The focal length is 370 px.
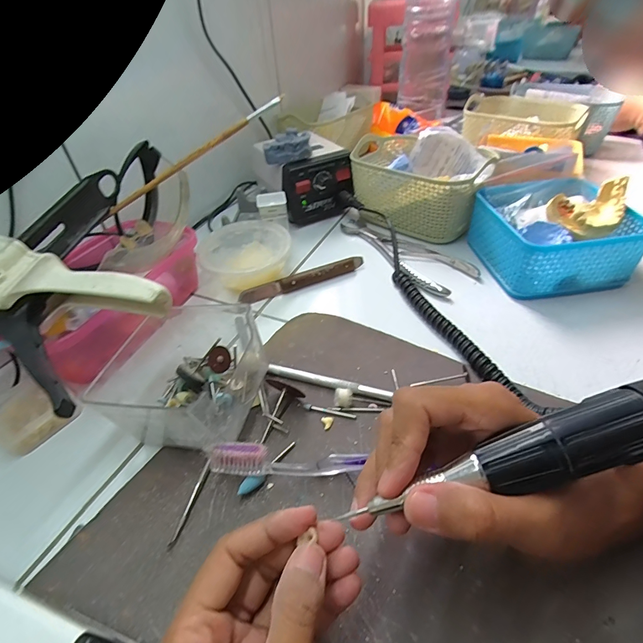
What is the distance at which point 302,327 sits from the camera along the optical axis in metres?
0.369

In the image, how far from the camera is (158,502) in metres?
0.251

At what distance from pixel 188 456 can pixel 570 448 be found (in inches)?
9.31

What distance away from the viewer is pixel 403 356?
0.330 meters

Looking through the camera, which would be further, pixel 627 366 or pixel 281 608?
pixel 627 366

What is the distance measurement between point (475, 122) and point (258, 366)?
0.519 metres

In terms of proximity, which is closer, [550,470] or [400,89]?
[550,470]

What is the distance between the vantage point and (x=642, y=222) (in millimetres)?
362

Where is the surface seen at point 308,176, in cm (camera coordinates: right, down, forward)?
(-1.7, -18.5, 47.8)

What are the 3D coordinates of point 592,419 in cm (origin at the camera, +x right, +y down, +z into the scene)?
(11.2, 4.0, 15.5)

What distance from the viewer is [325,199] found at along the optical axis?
50.5cm

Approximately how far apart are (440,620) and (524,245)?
11.75 inches

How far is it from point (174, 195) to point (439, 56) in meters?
0.533

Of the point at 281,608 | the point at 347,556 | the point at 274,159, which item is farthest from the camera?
the point at 274,159

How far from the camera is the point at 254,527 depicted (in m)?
0.180

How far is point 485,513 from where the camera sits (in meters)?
0.143

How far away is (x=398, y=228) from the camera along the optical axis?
0.477 meters

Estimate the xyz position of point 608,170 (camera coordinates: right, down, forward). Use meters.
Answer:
(0.465, -0.245, 0.606)

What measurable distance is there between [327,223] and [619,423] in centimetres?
43.0

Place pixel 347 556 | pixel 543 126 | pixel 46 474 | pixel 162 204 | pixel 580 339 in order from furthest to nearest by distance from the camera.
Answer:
pixel 543 126 > pixel 162 204 > pixel 580 339 > pixel 46 474 > pixel 347 556

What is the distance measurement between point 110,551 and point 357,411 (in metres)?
0.183

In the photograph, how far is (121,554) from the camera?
0.228 m

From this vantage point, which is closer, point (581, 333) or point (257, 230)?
point (581, 333)
